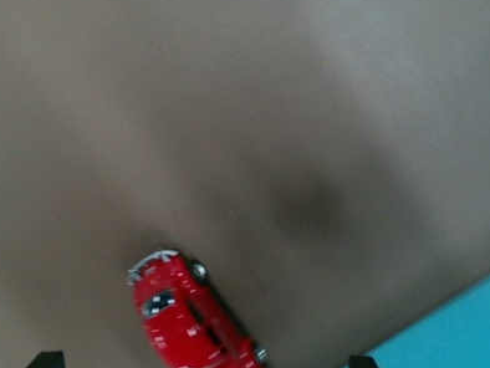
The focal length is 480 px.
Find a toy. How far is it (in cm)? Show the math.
Pixel: (197, 327)
Edges: (160, 355), (226, 307)
Size in the image = √((226 - 160)² + (355 - 307)²) = 82 px
Physical size ≈ 5.0 cm
Distance = focal length × physical size / size in the image = 480 × 5.0 / 82 = 29.3 cm
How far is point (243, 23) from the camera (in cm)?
26.4
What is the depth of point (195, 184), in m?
0.29
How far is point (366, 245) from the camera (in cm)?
28.5
